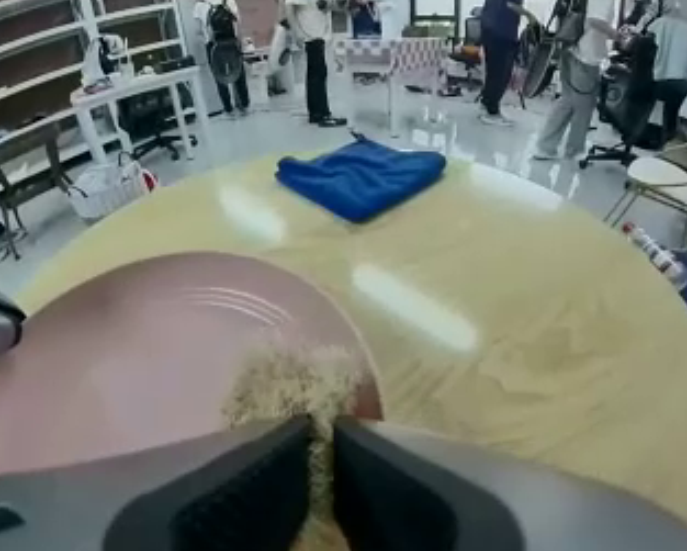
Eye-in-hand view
What's the depth to the sponge at column 297, row 394 (mm)? Answer: about 118mm
quick q: the plate at column 128, row 354 under 100mm from the cam? (Y/N) Answer: N
How far off is the surface at column 203, row 279 from whoever took this picture (mm)? Answer: about 208mm
Say whether the surface at column 117, row 148 is located less than 6000mm from the camera that shot this. (Y/N) Answer: Y
Which is the more faraway one, the surface at column 571, row 172 or the surface at column 530, row 330? Answer: the surface at column 571, row 172
